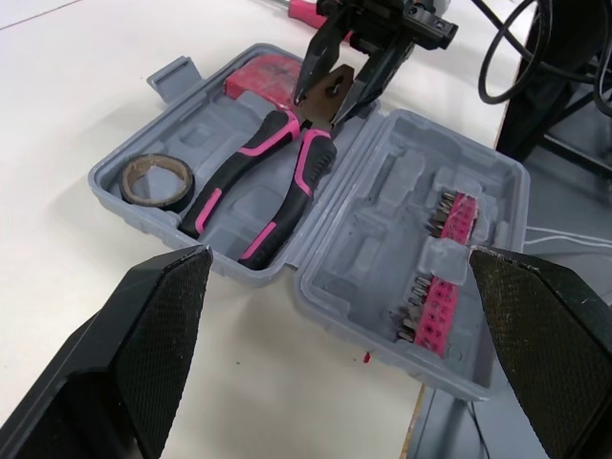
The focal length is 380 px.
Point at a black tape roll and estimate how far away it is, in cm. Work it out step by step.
Position in the image: (139, 166)
Endpoints: (121, 174), (193, 188)
Apparent size = √((193 − 121)² + (188 − 174)²) = 73 px
Physical size ≈ 4.3 cm
Depth = focal length × physical size / apparent size = 380 × 4.3 / 73 = 22.4 cm
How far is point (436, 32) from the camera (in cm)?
22.2
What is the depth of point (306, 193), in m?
0.227
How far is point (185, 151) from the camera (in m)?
0.250
